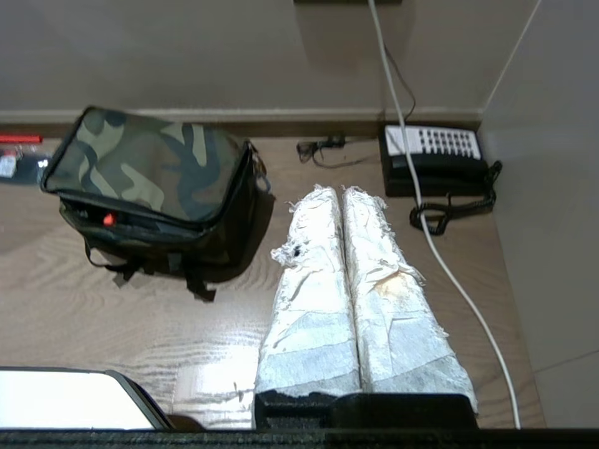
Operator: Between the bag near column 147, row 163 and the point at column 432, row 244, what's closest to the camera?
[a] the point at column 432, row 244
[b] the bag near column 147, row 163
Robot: [b] the bag near column 147, row 163
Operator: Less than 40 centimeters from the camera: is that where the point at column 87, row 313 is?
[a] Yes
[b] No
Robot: [b] No
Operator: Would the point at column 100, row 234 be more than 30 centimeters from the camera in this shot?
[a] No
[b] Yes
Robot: [b] Yes
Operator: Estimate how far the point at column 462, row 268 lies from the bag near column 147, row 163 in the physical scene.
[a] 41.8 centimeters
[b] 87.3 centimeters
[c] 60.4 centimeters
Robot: [c] 60.4 centimeters
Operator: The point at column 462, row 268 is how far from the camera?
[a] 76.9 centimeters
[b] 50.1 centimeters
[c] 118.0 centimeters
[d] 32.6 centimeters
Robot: [a] 76.9 centimeters
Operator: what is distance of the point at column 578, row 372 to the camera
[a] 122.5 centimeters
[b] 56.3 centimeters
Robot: [b] 56.3 centimeters
